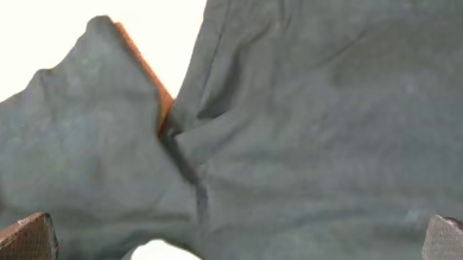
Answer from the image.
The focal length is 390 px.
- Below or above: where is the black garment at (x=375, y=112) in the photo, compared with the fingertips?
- above
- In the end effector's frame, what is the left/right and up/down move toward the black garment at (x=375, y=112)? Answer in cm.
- 9.4 centimeters to the right, then 6.3 centimeters down
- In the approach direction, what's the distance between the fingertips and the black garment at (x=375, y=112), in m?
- 0.186 meters
